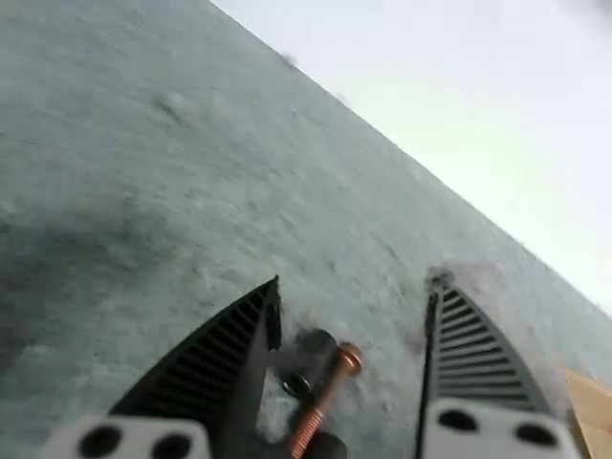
How far back is the surface at x=406, y=349 relative to the surface at x=147, y=247, as seen by the camera in cm? Answer in JSON.
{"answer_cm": 7.0}
Tell me how far into the scene the surface at x=6, y=129 sits, measured from the camera. I need it in cm. Answer in JSON.
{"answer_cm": 20.0}
Tell which is farther away: the surface at x=295, y=226 or the surface at x=265, y=413. Answer in JSON.
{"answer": "surface at x=295, y=226"}
